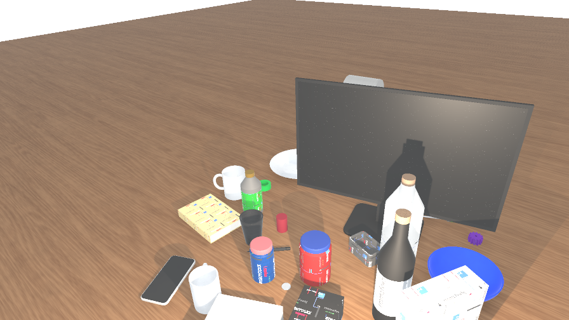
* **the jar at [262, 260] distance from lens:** 37.2 in
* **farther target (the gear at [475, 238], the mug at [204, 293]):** the gear
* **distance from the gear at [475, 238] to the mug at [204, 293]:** 30.3 in
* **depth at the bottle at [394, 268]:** 30.6 in
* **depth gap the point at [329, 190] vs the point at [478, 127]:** 11.4 in
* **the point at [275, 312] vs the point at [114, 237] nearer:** the point at [275, 312]
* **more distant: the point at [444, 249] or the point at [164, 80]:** the point at [164, 80]
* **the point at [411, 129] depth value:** 38.8 in
